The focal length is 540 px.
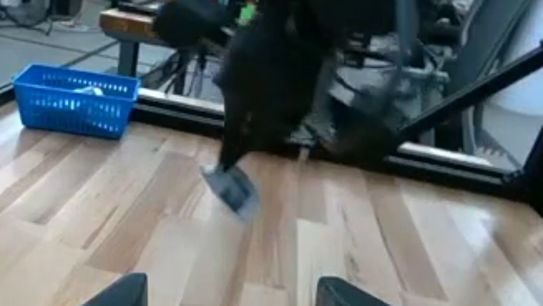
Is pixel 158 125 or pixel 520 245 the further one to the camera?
pixel 158 125

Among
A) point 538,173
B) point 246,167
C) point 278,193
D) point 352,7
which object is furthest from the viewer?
point 538,173

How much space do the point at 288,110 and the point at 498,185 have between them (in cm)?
52.7

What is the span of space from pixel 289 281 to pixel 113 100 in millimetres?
342

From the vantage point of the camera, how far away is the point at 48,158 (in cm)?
58.3

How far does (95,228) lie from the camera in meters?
0.46

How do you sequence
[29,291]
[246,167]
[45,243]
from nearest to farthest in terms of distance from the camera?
[29,291] < [45,243] < [246,167]

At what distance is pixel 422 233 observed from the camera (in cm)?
61.6

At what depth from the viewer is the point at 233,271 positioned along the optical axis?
45.0 centimetres

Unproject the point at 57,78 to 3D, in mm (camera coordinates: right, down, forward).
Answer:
(-292, -102, 715)

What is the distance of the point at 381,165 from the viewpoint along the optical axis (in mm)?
779

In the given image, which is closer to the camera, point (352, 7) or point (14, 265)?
point (352, 7)

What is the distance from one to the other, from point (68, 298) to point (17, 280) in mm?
44

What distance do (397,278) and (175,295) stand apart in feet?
0.70

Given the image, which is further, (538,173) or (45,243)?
(538,173)

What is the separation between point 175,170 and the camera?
63.2cm

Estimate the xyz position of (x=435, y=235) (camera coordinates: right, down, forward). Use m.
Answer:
(0.178, 0.092, 0.619)

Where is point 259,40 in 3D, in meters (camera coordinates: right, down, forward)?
(-0.008, -0.065, 0.331)

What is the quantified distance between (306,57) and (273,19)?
30 millimetres

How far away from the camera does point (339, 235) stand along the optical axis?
56.5 cm

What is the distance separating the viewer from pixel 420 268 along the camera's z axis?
535 millimetres

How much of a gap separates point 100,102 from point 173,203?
0.19 metres

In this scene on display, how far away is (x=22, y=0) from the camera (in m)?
4.58
